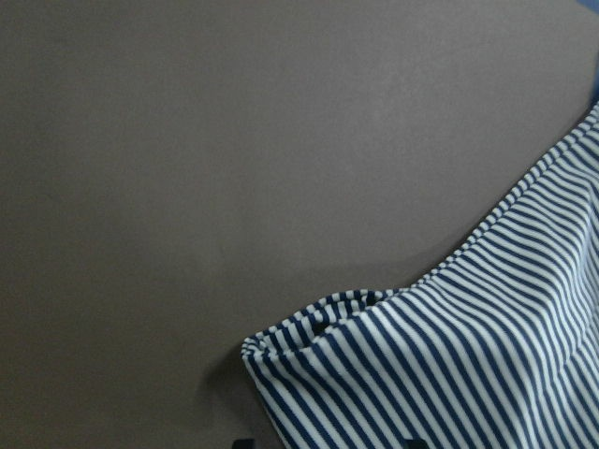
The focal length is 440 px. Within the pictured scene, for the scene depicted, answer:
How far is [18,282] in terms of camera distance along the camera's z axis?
0.167 m

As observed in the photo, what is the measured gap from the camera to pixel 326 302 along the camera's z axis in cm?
19.7

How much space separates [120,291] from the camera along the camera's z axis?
6.95 inches

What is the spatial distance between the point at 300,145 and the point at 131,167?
7.6 centimetres

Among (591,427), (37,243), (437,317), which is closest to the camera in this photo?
(37,243)

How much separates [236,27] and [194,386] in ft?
0.534

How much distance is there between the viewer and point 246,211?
195 millimetres

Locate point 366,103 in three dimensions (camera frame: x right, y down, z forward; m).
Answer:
(0.034, -0.062, 0.220)

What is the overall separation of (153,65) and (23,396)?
14.3cm

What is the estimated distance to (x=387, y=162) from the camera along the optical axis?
0.219m

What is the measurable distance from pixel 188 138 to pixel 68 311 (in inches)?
3.39

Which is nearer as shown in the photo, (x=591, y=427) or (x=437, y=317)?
(x=437, y=317)

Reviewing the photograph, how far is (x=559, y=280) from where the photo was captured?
0.737 ft

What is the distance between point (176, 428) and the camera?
0.578ft

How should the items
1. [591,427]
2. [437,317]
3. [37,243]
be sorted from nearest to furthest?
[37,243], [437,317], [591,427]

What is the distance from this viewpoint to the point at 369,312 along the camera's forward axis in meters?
0.193

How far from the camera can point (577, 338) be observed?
0.229m

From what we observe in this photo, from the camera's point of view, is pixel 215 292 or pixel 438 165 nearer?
pixel 215 292

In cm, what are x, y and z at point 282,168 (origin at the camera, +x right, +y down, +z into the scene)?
(-0.8, -2.7, 20.3)

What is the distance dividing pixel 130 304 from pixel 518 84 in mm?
236

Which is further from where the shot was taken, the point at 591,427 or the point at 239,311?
the point at 591,427

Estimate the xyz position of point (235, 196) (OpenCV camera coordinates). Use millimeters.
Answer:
(-29, -14, 195)

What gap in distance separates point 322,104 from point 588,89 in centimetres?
17.4
